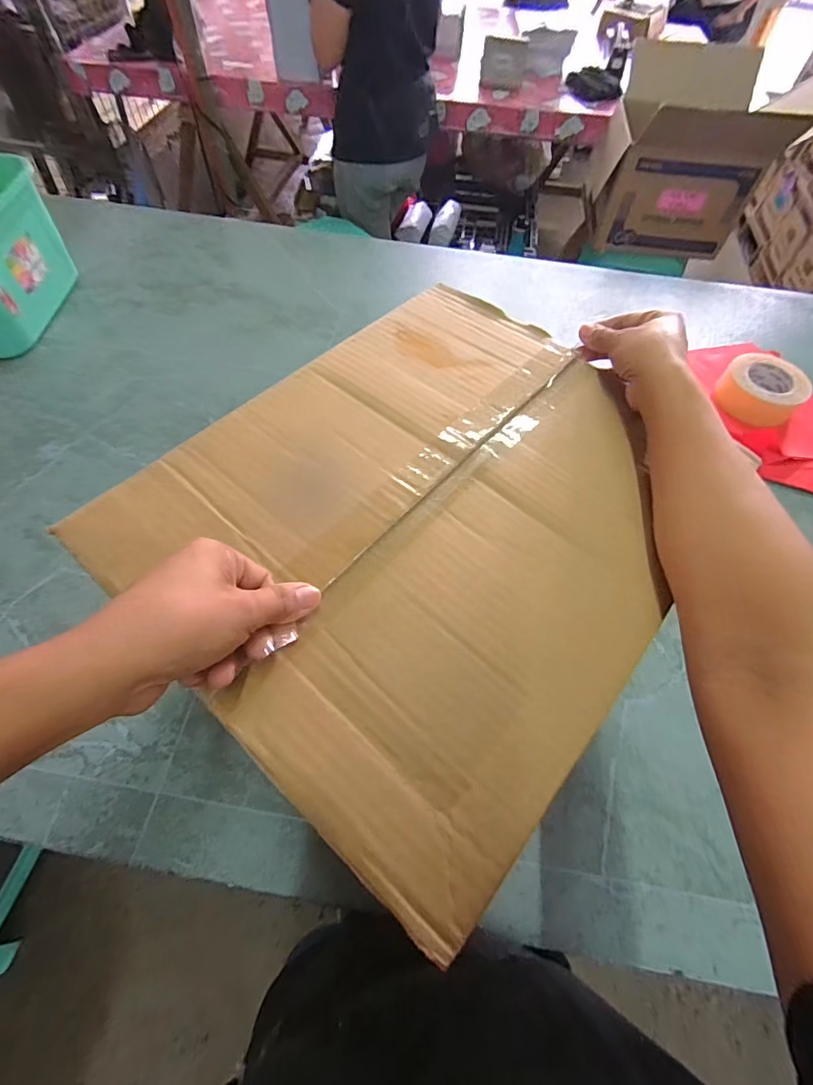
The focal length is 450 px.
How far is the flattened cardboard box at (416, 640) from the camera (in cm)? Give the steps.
Endpoints: (56, 523), (447, 966)
Actual size: about 42.7 cm
Size in pixels = sqrt((447 - 56)^2 + (966 - 523)^2) = 591 px
Depth = focal length * actual size / size in pixels = 450 * 42.7 / 591 = 32.5 cm
